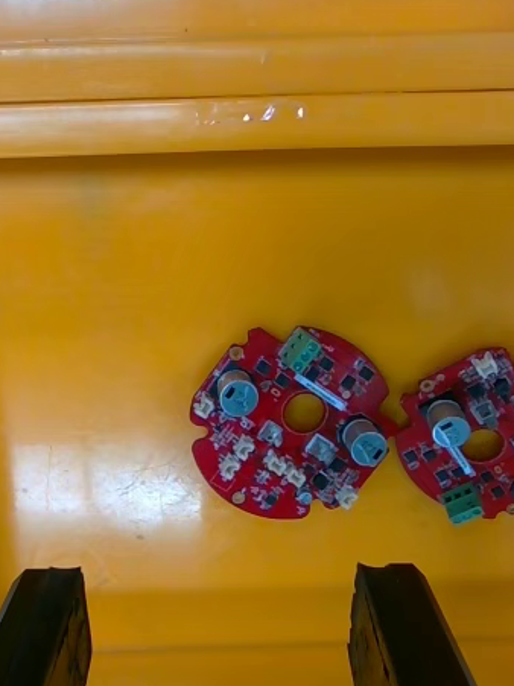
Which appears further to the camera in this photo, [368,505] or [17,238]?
[368,505]

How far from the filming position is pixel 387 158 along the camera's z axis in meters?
0.238

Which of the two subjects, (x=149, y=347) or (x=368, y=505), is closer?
(x=149, y=347)

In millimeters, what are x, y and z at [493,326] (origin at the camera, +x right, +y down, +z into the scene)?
(105, -8, 271)

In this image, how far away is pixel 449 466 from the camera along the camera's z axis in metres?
0.294

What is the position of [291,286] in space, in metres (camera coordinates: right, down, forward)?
(0.014, -0.024, 0.257)

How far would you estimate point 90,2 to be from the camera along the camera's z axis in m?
0.210

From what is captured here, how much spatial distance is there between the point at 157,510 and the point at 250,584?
0.067m

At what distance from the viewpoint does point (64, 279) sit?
25.0cm

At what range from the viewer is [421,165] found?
240 mm

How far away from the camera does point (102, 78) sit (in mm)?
162

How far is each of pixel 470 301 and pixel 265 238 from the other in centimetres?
9.5

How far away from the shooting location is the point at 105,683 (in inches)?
12.72

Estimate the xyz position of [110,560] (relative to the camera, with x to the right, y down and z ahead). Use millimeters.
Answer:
(-76, 112, 310)

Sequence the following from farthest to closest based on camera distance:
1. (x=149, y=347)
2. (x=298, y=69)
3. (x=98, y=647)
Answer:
(x=98, y=647), (x=149, y=347), (x=298, y=69)

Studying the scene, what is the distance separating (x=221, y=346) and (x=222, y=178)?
0.073 meters

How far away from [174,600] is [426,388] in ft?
0.570

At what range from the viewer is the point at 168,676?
328mm

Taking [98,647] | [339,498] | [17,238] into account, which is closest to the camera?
[17,238]

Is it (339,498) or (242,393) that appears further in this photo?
(339,498)

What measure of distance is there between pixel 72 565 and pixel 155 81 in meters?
0.249

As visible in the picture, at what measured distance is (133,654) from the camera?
0.335m

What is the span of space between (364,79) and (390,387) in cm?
15.1
